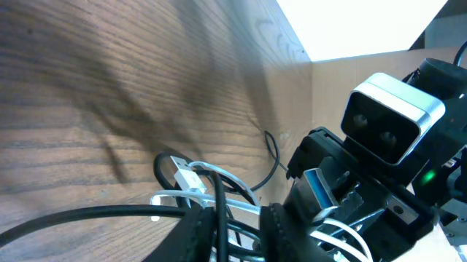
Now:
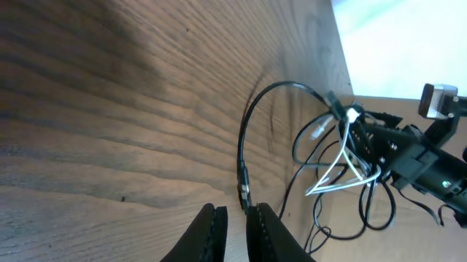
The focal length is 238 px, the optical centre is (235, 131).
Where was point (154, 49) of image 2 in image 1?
out of view
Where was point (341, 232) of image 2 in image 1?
hidden
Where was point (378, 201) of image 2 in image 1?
hidden
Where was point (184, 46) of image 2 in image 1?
[34, 53]
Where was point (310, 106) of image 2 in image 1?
[258, 84]
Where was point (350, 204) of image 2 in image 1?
hidden
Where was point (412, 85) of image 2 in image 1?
[361, 41]
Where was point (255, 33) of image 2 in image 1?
[154, 18]
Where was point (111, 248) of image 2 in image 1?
out of view
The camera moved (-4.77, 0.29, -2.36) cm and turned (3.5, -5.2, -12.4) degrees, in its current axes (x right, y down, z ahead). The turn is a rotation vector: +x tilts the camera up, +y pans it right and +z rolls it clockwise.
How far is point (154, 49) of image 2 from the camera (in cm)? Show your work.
Same point in image 1: out of view, so can't triangulate
Depth ≈ 13.5 cm
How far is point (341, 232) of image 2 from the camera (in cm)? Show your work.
Same point in image 1: hidden, so can't triangulate
Depth ≈ 98.7 cm
